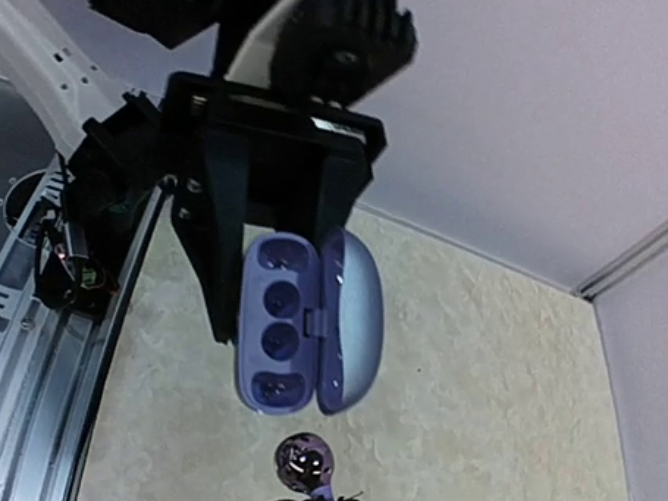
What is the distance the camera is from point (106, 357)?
1.306 ft

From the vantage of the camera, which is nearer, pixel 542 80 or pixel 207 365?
pixel 207 365

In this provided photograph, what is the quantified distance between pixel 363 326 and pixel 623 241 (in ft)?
2.49

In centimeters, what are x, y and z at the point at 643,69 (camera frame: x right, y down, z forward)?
(37.4, -21.9, 50.0)

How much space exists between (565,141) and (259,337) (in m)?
0.57

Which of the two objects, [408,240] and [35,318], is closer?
[35,318]

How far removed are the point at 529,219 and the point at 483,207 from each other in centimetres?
8.0

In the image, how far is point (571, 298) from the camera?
77.4 centimetres

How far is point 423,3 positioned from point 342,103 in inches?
14.48

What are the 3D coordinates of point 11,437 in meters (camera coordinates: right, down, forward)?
(-0.255, 0.146, 0.320)

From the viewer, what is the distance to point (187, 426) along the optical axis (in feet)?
1.31

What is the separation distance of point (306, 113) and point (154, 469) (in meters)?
0.31

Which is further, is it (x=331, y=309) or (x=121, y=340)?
(x=121, y=340)

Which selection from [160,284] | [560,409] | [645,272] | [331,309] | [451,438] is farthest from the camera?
[645,272]

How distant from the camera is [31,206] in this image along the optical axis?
43.8cm

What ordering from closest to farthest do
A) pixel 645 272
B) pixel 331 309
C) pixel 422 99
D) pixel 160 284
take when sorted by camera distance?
pixel 331 309 → pixel 160 284 → pixel 422 99 → pixel 645 272

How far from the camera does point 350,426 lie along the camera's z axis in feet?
1.54

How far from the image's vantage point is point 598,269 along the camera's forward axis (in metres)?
0.81

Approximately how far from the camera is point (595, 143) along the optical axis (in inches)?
23.45

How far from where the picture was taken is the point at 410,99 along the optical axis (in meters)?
0.57

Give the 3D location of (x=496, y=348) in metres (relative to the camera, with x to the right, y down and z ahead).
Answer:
(0.214, 0.128, 0.625)

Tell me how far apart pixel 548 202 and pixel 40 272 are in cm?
65.2

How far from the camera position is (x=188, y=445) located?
390 millimetres
